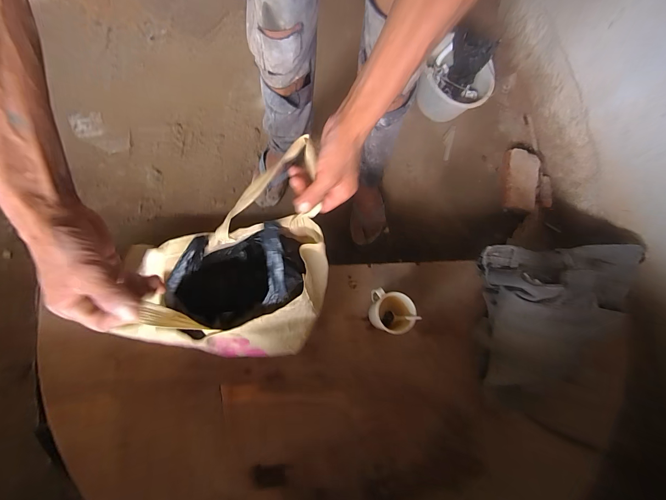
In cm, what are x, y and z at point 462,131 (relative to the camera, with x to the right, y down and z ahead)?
(47.8, -44.0, 115.8)

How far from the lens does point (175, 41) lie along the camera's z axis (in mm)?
1138

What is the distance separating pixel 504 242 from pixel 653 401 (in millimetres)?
564

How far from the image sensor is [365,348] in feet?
2.427

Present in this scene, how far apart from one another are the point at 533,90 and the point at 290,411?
1282mm

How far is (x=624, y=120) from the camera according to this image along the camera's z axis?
78.2cm

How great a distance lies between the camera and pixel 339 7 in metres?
1.263

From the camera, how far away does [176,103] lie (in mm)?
1083

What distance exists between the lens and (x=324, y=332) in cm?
73.3

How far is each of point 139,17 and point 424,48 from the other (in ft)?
4.347

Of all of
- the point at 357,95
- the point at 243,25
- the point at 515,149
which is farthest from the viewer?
the point at 243,25

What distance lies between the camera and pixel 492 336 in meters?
0.736

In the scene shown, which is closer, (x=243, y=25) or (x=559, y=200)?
(x=559, y=200)

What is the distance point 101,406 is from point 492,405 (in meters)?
0.854

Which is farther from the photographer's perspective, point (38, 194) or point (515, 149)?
point (515, 149)

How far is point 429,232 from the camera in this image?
1.033 m

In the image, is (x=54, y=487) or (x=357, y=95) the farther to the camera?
(x=54, y=487)

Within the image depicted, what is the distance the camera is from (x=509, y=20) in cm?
111.5

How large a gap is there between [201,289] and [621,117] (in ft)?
3.512

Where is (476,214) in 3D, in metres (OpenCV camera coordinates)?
(0.487, -0.120, 1.061)

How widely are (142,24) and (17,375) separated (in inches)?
47.93

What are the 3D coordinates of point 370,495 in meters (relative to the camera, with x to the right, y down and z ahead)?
(0.079, 0.508, 0.648)

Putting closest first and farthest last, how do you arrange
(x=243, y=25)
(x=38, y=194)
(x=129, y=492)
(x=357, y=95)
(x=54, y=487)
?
1. (x=38, y=194)
2. (x=357, y=95)
3. (x=129, y=492)
4. (x=54, y=487)
5. (x=243, y=25)
